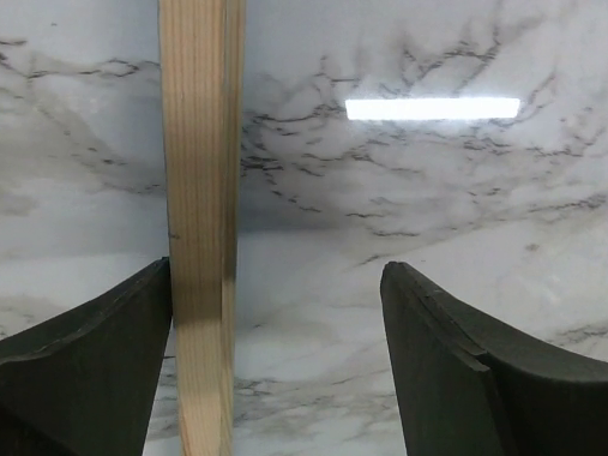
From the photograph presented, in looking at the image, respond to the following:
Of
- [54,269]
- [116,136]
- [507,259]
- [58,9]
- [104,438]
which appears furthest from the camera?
[507,259]

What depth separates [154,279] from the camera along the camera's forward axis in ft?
0.406

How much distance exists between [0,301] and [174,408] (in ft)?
0.278

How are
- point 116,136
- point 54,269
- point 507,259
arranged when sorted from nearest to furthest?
point 116,136, point 54,269, point 507,259

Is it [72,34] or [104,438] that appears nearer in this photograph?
[104,438]

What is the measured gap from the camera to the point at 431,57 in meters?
0.140

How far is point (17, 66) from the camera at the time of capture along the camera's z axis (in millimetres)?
125

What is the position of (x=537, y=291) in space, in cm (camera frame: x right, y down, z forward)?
(10.1, 2.7, 20.3)

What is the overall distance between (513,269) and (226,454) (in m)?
0.137

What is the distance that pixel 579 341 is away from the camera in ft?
0.741

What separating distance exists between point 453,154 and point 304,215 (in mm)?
55

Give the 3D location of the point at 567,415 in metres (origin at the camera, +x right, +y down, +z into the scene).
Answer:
(0.028, 0.020, 0.050)

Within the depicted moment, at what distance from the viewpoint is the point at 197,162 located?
0.120 metres

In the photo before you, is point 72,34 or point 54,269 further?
point 54,269

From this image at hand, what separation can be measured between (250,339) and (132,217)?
2.77 inches

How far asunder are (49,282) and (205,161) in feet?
0.280

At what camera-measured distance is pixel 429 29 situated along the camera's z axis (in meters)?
0.136

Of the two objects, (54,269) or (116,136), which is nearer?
(116,136)

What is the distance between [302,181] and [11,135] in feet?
0.290

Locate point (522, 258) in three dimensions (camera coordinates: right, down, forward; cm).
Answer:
(8.9, 1.2, 19.1)

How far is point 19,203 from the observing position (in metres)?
0.146

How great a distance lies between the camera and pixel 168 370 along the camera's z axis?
19.5 cm

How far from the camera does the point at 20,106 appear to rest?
0.429ft
